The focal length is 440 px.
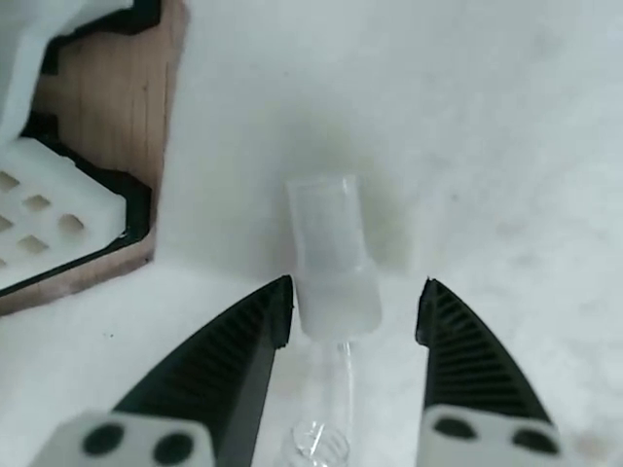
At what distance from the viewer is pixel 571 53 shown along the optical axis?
133mm

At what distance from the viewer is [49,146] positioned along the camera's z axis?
11.8cm

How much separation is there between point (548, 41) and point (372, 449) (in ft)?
0.49

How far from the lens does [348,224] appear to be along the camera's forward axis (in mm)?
135

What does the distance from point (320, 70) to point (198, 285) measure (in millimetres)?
79

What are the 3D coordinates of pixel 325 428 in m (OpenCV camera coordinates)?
(0.002, 0.071, 0.160)

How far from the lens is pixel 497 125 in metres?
0.14

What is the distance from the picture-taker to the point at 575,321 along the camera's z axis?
0.507ft

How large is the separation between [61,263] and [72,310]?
0.04m

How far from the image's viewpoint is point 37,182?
10.9cm

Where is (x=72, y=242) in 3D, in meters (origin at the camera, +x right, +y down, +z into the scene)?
(-0.065, 0.002, 0.114)

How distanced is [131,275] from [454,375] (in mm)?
103

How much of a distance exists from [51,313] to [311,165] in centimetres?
9.7

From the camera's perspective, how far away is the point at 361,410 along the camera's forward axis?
0.16 metres

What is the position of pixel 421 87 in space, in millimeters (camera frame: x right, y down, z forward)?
(31, -45, 134)

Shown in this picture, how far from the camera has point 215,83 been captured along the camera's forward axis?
13.0 cm

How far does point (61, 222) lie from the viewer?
0.11 meters

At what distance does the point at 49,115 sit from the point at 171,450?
0.10 m
